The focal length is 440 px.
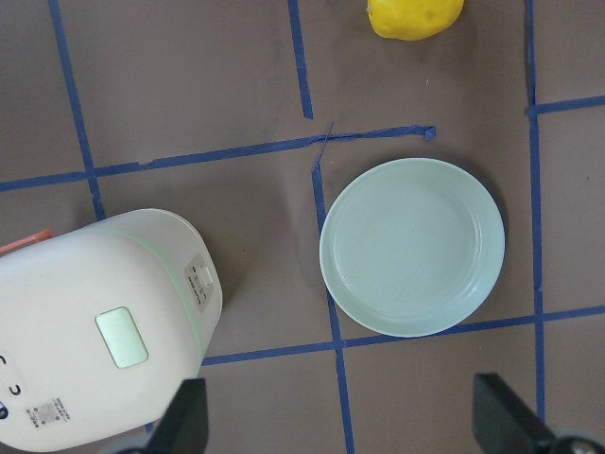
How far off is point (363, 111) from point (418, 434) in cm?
39.6

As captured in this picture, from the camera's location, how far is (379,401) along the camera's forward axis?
531 mm

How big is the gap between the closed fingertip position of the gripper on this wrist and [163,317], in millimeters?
202

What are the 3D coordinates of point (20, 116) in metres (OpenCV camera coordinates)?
(-0.308, -0.115, 0.465)

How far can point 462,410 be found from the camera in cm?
53.3

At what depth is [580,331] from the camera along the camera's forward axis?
0.512m

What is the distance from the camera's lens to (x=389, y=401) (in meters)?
0.531

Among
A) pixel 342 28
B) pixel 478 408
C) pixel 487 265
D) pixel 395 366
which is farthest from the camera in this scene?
pixel 395 366

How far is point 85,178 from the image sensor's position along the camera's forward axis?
0.478 meters

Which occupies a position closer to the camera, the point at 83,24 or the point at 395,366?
the point at 83,24

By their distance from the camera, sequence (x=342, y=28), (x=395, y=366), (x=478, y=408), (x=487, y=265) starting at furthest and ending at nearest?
1. (x=395, y=366)
2. (x=487, y=265)
3. (x=342, y=28)
4. (x=478, y=408)

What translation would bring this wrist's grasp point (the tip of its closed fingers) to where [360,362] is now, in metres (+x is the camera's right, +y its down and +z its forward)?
(0.052, 0.105, 0.361)

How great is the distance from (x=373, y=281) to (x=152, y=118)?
298mm

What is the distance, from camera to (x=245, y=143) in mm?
469

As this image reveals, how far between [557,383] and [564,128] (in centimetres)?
30.3

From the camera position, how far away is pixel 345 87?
457 millimetres

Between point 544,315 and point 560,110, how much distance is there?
23.2cm

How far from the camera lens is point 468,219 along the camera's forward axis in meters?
0.474

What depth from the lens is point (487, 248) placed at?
1.562 feet

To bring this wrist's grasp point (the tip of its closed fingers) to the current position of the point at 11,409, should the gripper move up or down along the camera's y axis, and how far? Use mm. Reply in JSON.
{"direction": "down", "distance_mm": 79}

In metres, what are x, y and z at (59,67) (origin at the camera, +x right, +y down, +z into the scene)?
(-0.260, -0.163, 0.454)

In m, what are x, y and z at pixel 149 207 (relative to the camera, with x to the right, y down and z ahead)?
(-0.176, -0.018, 0.485)

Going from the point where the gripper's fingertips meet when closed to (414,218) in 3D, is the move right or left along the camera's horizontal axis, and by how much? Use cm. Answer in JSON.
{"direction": "right", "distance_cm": 10.5}

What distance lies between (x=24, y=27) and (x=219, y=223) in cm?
28.3

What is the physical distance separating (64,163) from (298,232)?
0.871ft

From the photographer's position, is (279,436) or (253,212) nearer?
(253,212)

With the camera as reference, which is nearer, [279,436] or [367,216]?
[367,216]
